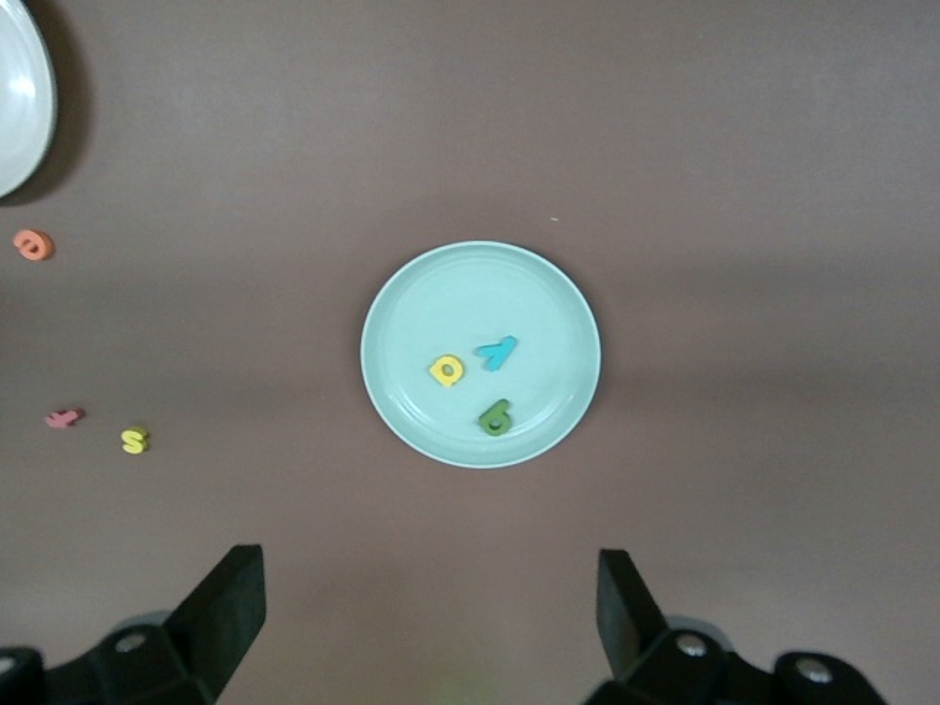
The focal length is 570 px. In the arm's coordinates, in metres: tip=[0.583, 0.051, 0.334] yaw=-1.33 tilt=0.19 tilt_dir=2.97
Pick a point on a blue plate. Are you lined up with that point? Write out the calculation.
Blue plate: pixel (478, 329)
Going straight down, the gripper lands at: (486, 314)
Error right in the picture ≈ -0.007 m
Error up in the picture ≈ -0.014 m
Picture right, in the arm's axes = (cos(yaw), sin(yaw)) = (cos(-1.33), sin(-1.33)) = (0.238, -0.971)
Picture up, in the arm's axes = (-sin(yaw), cos(yaw)) = (0.971, 0.238)
Move = error right × picture right + error up × picture up = -0.007 × (0.238, -0.971) + (-0.014) × (0.971, 0.238) = (-0.015, 0.003) m
New position = tip + move = (0.583, 0.051) + (-0.015, 0.003) = (0.568, 0.054) m
Distance to move = √((-0.015)² + 0.003²) = 0.015 m
Lined up (within 0.02 m)? 0.015 < 0.02, so yes
